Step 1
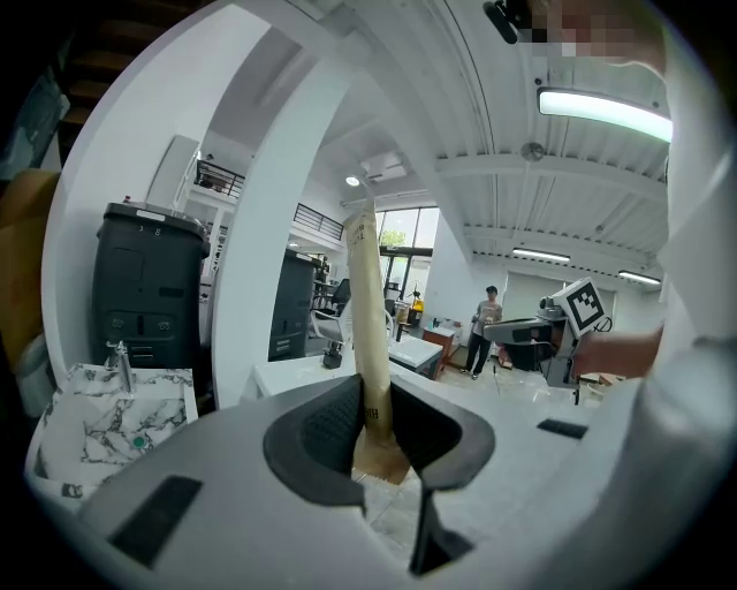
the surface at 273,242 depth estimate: 0.58 m
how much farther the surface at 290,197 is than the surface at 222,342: 0.10 m
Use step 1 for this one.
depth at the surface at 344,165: 5.02 m
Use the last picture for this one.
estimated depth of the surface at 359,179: 5.49 m
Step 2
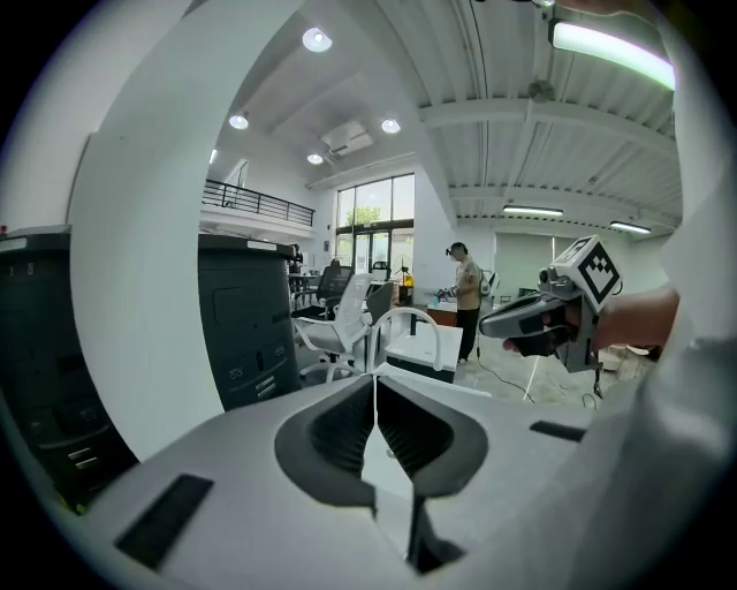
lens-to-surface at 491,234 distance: 4.11 m
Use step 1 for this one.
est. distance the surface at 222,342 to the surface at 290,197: 0.60 m
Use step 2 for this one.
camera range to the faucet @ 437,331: 0.46 m
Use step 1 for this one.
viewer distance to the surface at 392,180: 5.53 m
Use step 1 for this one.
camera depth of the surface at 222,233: 3.84 m
